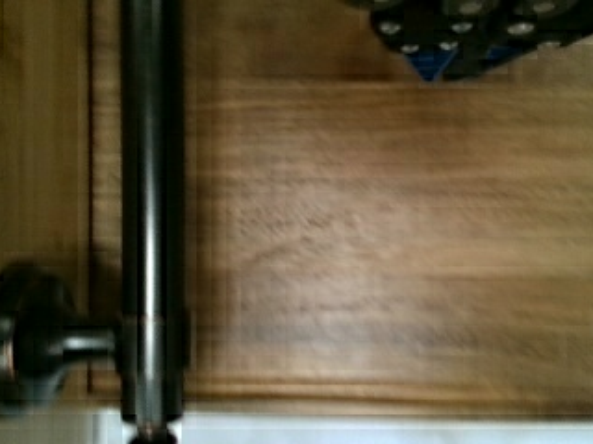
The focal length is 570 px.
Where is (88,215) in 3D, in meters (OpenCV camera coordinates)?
(-0.097, -0.003, 0.273)

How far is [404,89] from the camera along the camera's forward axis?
266mm

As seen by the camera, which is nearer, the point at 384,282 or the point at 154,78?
the point at 154,78

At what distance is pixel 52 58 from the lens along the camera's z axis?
0.241 metres

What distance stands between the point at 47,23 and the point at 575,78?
23.1cm

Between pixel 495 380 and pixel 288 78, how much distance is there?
171mm

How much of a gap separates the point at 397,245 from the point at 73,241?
0.145 metres

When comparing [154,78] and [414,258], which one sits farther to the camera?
[414,258]

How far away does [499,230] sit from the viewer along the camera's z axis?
10.31 inches

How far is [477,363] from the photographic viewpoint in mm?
262

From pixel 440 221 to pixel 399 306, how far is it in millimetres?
44

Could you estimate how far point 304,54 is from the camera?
27.0 centimetres

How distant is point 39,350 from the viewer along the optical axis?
19.3 cm

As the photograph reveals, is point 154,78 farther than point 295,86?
No

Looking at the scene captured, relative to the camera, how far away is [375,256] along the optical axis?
0.267m

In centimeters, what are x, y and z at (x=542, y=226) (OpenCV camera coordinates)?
(11.4, 0.2, 26.0)

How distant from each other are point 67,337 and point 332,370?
4.73 inches

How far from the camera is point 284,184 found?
0.271 metres

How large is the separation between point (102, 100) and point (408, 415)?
0.206 metres

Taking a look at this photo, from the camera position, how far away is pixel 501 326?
0.261 meters

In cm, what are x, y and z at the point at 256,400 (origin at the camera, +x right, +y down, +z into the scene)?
(-1.8, 8.3, 27.0)
